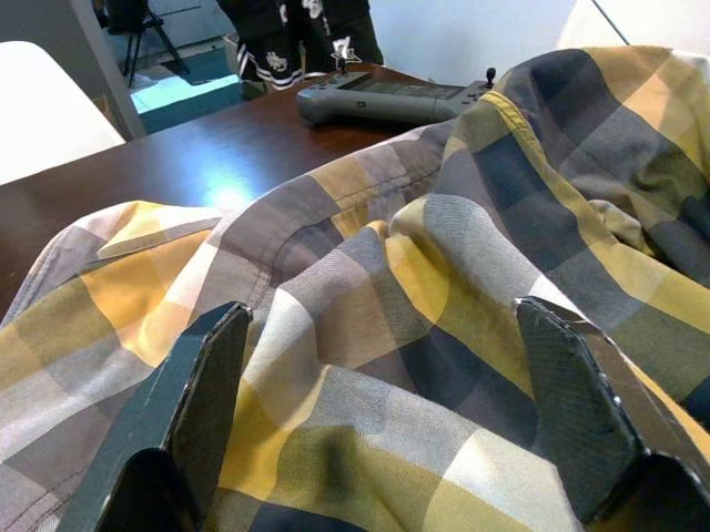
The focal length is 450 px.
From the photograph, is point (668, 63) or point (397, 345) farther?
point (668, 63)

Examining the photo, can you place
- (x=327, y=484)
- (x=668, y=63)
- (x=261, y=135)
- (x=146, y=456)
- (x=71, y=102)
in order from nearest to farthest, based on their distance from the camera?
(x=146, y=456), (x=327, y=484), (x=668, y=63), (x=261, y=135), (x=71, y=102)

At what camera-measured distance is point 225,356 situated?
0.093 metres

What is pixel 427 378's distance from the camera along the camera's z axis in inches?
7.38

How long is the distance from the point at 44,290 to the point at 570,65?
32.2 cm

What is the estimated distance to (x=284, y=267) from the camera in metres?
0.241

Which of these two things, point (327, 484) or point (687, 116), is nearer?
point (327, 484)

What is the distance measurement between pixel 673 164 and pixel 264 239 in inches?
9.30

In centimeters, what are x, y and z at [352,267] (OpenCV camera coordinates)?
(-0.2, 0.2, 21.3)

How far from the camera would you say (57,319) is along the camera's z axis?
225 millimetres

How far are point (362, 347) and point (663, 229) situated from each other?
0.599 ft

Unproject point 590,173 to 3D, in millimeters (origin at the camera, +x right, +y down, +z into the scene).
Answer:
(145, -56, 282)

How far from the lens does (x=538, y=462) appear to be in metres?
0.119

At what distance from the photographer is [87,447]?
0.161 metres

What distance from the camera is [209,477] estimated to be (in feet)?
0.258

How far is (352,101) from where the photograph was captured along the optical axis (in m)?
0.498

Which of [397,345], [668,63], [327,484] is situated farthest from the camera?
[668,63]

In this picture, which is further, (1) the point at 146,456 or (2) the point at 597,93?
(2) the point at 597,93

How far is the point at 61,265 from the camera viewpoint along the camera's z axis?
25.2 cm

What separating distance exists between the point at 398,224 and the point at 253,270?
0.080 metres

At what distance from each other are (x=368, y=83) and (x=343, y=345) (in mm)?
406

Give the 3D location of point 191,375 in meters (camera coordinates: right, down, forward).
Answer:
(-0.028, 0.019, 0.077)

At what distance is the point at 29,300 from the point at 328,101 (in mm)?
368
